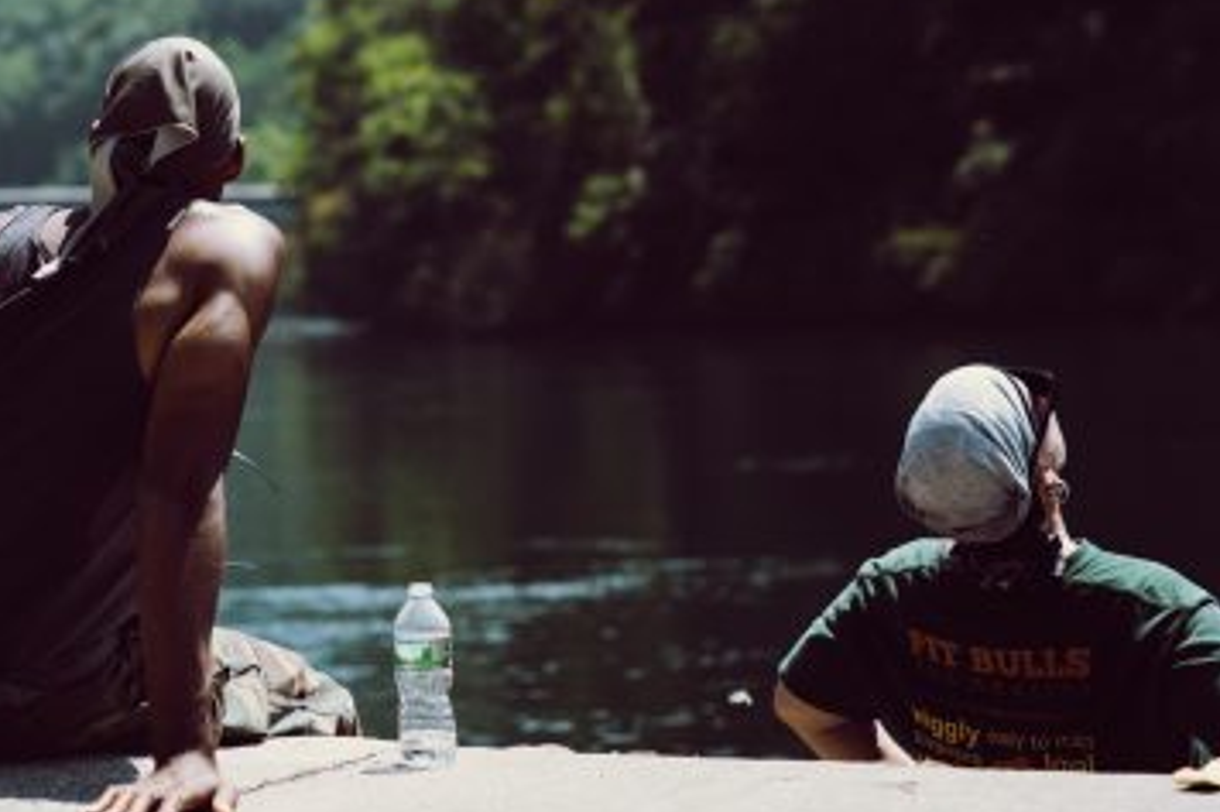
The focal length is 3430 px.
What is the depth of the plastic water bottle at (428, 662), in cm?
584.4
